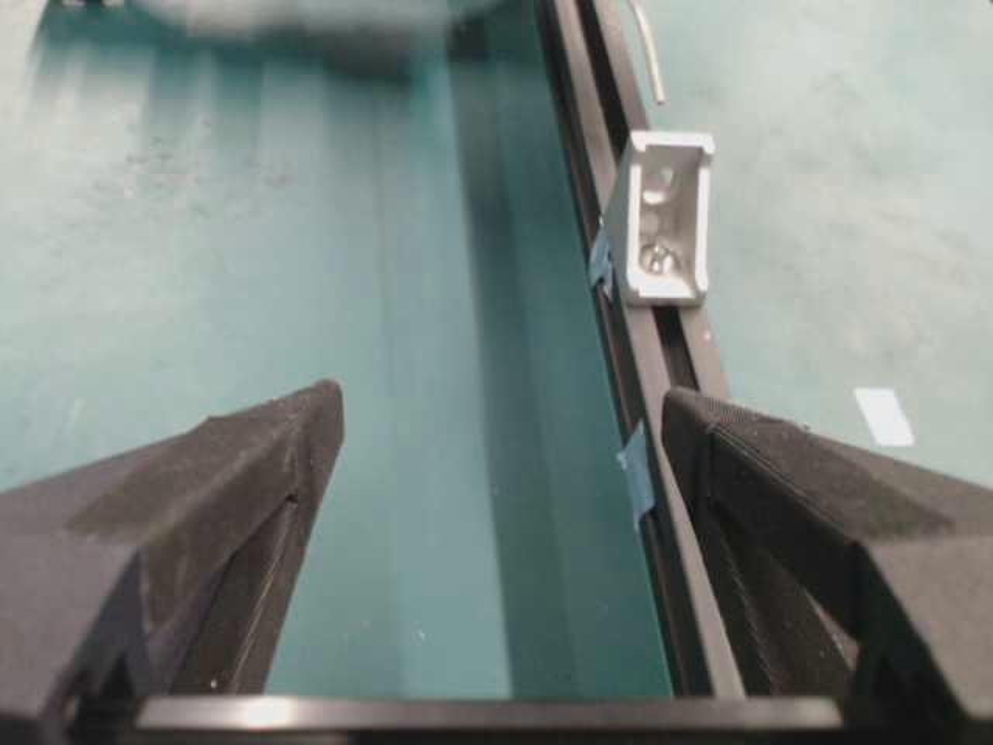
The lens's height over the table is 19.4 centimetres.
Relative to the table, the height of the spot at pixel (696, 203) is 5.0 centimetres.
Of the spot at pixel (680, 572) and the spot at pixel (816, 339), the spot at pixel (816, 339) is lower.
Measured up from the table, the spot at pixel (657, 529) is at 2.8 centimetres.
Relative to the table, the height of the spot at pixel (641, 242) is 4.0 centimetres.
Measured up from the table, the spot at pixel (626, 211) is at 4.8 centimetres.
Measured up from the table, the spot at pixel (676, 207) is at 4.5 centimetres.
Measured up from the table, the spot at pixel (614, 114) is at 3.2 centimetres.
